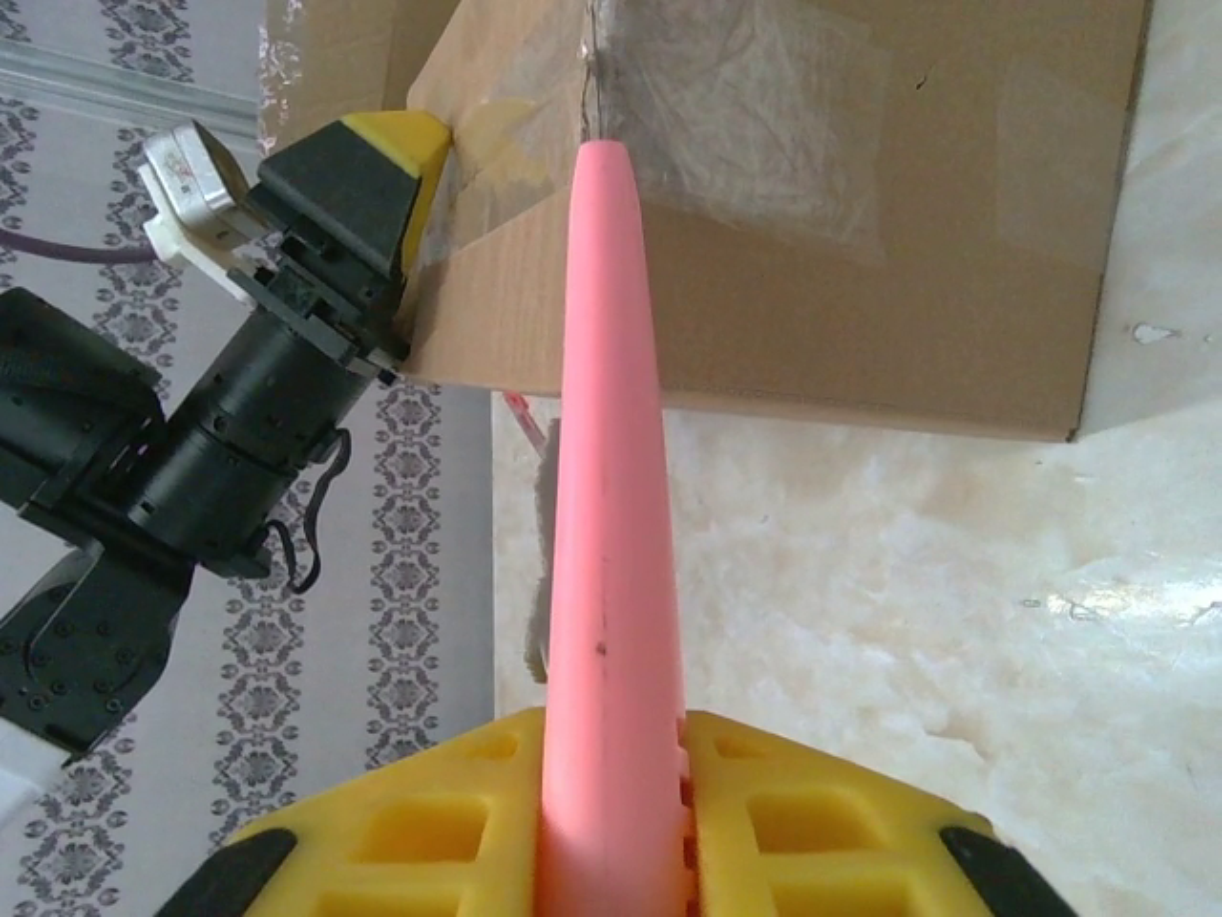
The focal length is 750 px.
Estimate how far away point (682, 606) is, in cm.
41.7
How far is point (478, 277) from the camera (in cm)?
22.3
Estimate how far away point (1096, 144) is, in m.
0.21
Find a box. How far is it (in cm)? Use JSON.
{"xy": [881, 180], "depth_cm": 17.7}
